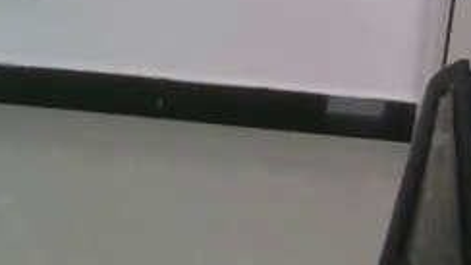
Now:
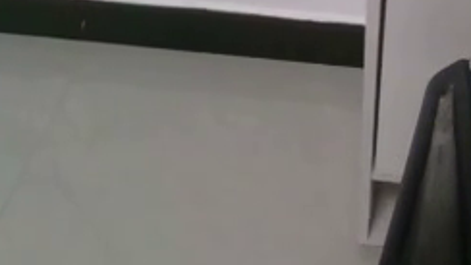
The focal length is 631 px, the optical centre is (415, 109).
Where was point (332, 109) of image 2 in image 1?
[377, 171]
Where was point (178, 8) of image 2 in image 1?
[249, 87]
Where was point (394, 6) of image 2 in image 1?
[462, 49]
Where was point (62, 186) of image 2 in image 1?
[148, 232]
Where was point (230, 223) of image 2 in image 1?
[296, 261]
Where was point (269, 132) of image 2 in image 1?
[324, 189]
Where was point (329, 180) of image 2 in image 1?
[378, 227]
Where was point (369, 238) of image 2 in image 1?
out of view
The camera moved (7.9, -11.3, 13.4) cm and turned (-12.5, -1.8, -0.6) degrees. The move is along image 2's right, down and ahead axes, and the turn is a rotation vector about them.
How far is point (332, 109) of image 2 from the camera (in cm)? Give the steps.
In image 1: (377, 171)
Lens distortion: small
Corrected for the turn = (377, 171) rotated by (12.5, 1.8, 0.6) degrees = (397, 32)
Disparity in y = 32 - 109 = -77 px
Pixels from centre = 32 - 109 = -77 px
Depth = (focal length · move down - pixels from centre · move ahead) / disparity = (631 · (-11.3) - (-77) · 13.4) / (-77) = (-7130.3 - (-1031.8)) / (-77) = -6098.5 / (-77) = 79.2 cm
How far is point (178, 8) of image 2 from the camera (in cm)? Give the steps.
In image 1: (249, 87)
Lens distortion: small
Corrected for the turn = (249, 87) rotated by (12.5, 1.8, 0.6) degrees = (266, -55)
Disparity in x = 266 - 178 = 88 px
Pixels from centre = 266 - 415 = -149 px
Depth = (focal length · move right - pixels from centre · move ahead) / disparity = (631 · 7.9 - (-149) · 13.4) / 88 = (4984.9 - (-1996.6)) / 88 = 6981.5 / 88 = 79.3 cm
